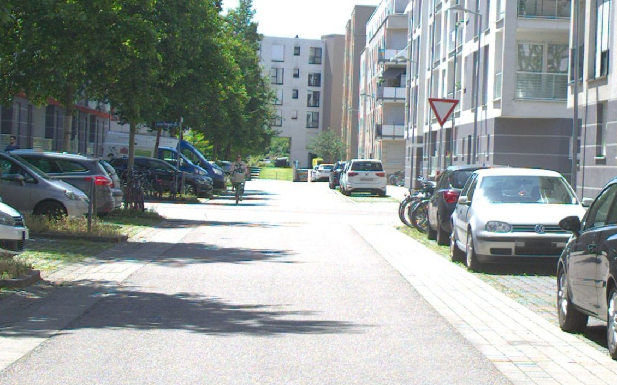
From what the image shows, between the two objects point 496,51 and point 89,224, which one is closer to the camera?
point 89,224

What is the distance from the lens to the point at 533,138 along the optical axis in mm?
65287

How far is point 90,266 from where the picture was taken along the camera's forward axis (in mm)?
25460

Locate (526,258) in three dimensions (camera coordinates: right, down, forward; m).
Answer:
(2.93, 0.88, 25.14)

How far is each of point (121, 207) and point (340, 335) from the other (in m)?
23.4

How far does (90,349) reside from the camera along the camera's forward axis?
1451 cm

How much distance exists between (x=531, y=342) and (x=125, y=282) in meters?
7.63

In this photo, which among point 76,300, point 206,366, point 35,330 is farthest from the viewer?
point 76,300

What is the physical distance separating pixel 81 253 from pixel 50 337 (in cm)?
1210

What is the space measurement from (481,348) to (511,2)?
5278 centimetres

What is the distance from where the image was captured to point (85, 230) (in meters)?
33.4

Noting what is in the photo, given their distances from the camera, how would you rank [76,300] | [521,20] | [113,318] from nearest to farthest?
[113,318]
[76,300]
[521,20]

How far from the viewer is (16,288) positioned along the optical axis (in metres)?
20.7

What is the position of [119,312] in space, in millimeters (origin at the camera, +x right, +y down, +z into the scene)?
(-1824, 1156, 18086)

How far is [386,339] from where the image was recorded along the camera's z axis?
15810 millimetres

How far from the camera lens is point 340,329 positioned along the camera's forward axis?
1665 cm

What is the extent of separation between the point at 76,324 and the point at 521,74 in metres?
48.3

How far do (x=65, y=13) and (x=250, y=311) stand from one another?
1445 centimetres

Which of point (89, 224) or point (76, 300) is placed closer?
point (76, 300)

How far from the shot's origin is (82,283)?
22154 mm

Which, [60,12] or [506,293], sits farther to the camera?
[60,12]

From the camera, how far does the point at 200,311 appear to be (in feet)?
60.3

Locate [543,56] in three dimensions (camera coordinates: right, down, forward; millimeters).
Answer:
(8413, -4841, 67023)
